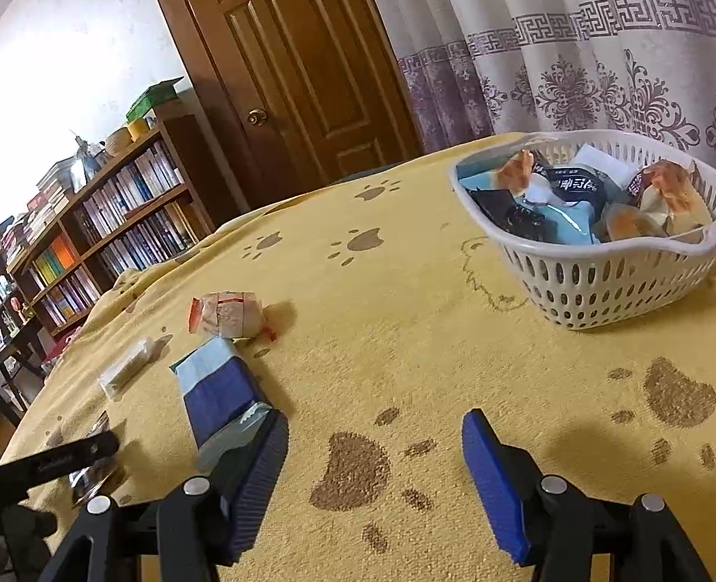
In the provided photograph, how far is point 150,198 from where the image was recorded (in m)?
1.277

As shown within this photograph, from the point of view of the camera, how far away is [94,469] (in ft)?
0.684

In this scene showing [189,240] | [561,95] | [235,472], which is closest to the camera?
[235,472]

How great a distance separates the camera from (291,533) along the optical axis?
13.3cm

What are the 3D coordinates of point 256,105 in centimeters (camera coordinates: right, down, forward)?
(-40.7, -74.6, 123.8)

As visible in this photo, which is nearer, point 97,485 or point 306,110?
point 97,485

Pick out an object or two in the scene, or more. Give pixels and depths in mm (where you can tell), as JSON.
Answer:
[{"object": "patterned curtain", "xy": [665, 66]}, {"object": "blue packet", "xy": [220, 392], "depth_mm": 213}, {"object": "white basket", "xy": [607, 288], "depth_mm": 127}, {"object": "wooden door", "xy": [305, 66], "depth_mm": 1151}]

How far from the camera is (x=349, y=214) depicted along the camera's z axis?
16.63 inches

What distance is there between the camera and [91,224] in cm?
134.7

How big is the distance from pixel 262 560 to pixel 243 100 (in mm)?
1476

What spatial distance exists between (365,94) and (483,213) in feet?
4.182

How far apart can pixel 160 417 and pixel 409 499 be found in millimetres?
210

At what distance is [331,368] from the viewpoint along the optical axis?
218 millimetres

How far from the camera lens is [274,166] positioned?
137.8 cm

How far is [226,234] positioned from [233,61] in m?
1.071

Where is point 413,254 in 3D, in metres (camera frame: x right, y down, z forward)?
(0.046, -0.031, 0.293)

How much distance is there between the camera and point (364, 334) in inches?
9.18

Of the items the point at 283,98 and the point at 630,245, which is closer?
the point at 630,245
